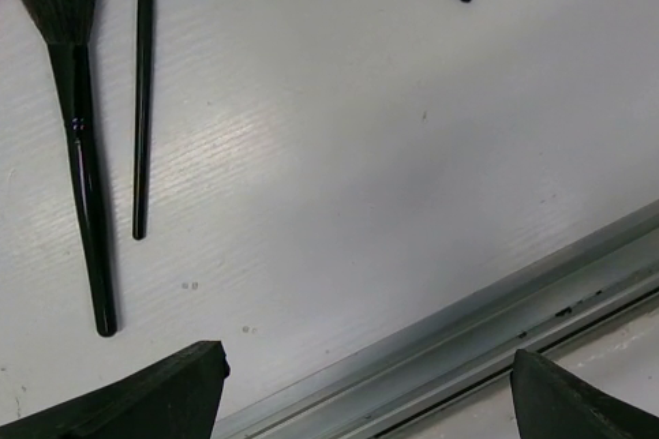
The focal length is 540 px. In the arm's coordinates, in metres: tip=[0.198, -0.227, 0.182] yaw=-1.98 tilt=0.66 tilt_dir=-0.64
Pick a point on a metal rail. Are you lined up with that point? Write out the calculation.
Metal rail: at (495, 334)
Going straight down, the gripper lands at: (326, 256)
Error right in the image ≈ 0.112 m
Error up in the image ≈ -0.058 m
Image right, in the arm's axes = (cos(yaw), sin(yaw)) = (cos(-1.98), sin(-1.98)) = (-0.398, -0.917)
Image up, in the arm's axes = (-sin(yaw), cos(yaw)) = (0.917, -0.398)
Move = error right × image right + error up × image up = 0.112 × (-0.398, -0.917) + (-0.058) × (0.917, -0.398) = (-0.098, -0.080) m
New position = tip + move = (0.198, -0.227) + (-0.098, -0.080) = (0.100, -0.307) m
Distance to move = √((-0.098)² + (-0.080)²) = 0.127 m
Lined up (within 0.02 m)? 0.127 ≥ 0.02, so no
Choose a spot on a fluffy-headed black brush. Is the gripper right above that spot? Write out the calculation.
Fluffy-headed black brush: at (82, 171)
Going straight down, the gripper lands at: (326, 256)
Error right in the image ≈ -0.125 m
Error up in the image ≈ 0.048 m
Image right, in the arm's axes = (cos(yaw), sin(yaw)) = (cos(-1.98), sin(-1.98)) = (-0.398, -0.917)
Image up, in the arm's axes = (-sin(yaw), cos(yaw)) = (0.917, -0.398)
Move = error right × image right + error up × image up = -0.125 × (-0.398, -0.917) + 0.048 × (0.917, -0.398) = (0.094, 0.096) m
New position = tip + move = (0.198, -0.227) + (0.094, 0.096) = (0.292, -0.131) m
Distance to move = √(0.094² + 0.096²) = 0.134 m
Lined up (within 0.02 m)? 0.134 ≥ 0.02, so no
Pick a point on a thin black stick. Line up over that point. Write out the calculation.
Thin black stick: at (142, 102)
Going straight down, the gripper lands at: (326, 256)
Error right in the image ≈ -0.094 m
Error up in the image ≈ 0.083 m
Image right, in the arm's axes = (cos(yaw), sin(yaw)) = (cos(-1.98), sin(-1.98)) = (-0.398, -0.917)
Image up, in the arm's axes = (-sin(yaw), cos(yaw)) = (0.917, -0.398)
Move = error right × image right + error up × image up = -0.094 × (-0.398, -0.917) + 0.083 × (0.917, -0.398) = (0.114, 0.053) m
New position = tip + move = (0.198, -0.227) + (0.114, 0.053) = (0.312, -0.174) m
Distance to move = √(0.114² + 0.053²) = 0.126 m
Already lined up (within 0.02 m)? 0.126 ≥ 0.02, so no
